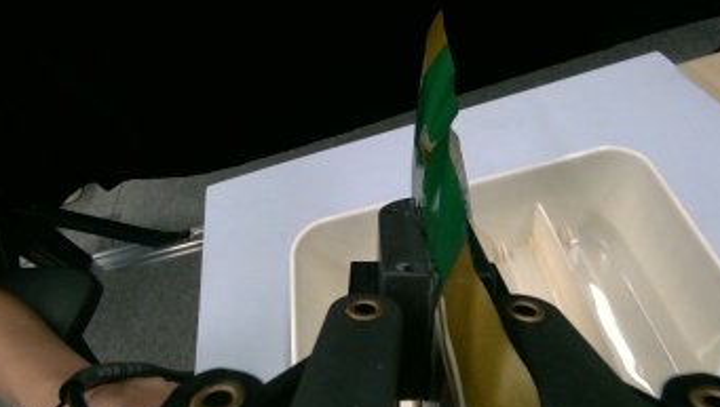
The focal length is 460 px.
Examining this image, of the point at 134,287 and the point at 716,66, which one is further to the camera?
the point at 134,287

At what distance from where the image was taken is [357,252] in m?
0.342

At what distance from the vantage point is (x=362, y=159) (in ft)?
1.548

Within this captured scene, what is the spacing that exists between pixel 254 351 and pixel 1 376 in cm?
17.8

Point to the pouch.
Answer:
[442,195]

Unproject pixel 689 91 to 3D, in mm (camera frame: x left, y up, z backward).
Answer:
(-309, 105, -419)

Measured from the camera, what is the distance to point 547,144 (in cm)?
42.3

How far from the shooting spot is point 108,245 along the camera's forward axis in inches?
57.44

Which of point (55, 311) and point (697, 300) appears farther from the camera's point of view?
point (55, 311)

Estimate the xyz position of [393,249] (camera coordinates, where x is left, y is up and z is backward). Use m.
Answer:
(-0.006, -0.009, -0.087)

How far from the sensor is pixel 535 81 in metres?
1.219

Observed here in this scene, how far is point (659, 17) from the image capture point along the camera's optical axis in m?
1.114

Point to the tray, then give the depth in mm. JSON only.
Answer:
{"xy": [685, 226], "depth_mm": 249}

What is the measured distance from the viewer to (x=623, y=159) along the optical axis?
0.289 m

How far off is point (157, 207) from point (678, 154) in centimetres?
146.7

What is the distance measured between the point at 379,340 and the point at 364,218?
9.83 inches

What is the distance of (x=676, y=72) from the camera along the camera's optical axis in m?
0.436

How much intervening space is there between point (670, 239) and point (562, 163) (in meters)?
0.076

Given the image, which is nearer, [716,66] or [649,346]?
[649,346]
